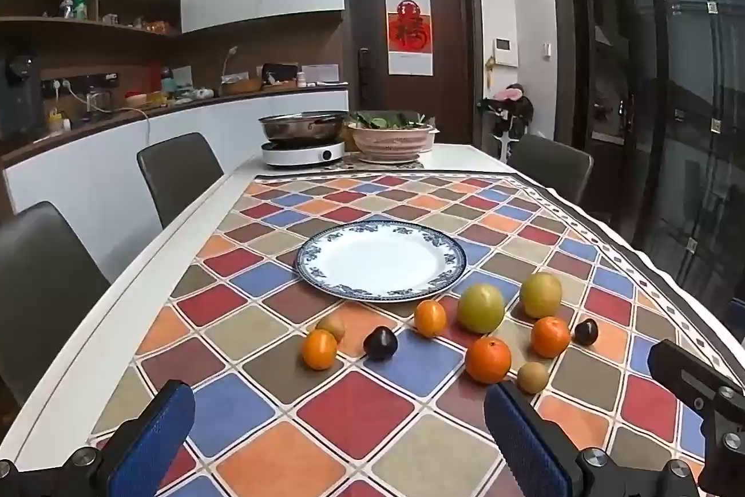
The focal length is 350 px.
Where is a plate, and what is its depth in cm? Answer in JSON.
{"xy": [370, 259], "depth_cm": 46.1}
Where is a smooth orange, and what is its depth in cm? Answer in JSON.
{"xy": [551, 337], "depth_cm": 27.3}
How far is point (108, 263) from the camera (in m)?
1.05
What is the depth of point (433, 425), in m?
0.24
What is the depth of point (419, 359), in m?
0.30
